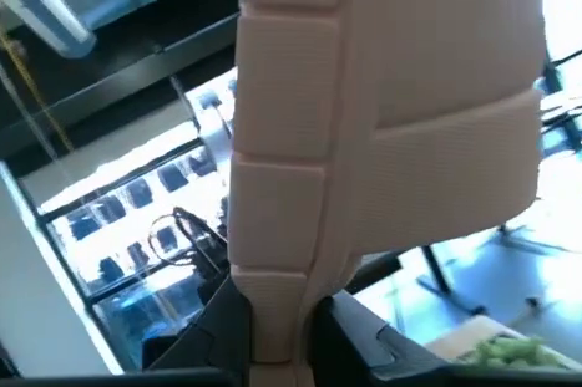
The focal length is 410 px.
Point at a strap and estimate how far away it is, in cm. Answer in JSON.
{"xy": [449, 154], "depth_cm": 8.2}
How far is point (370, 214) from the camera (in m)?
0.085
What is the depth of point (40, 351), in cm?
334.9
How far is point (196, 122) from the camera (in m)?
3.619
